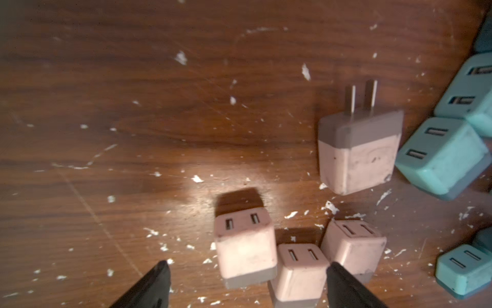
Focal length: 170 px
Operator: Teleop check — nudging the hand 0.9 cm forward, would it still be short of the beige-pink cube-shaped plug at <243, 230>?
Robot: Yes.
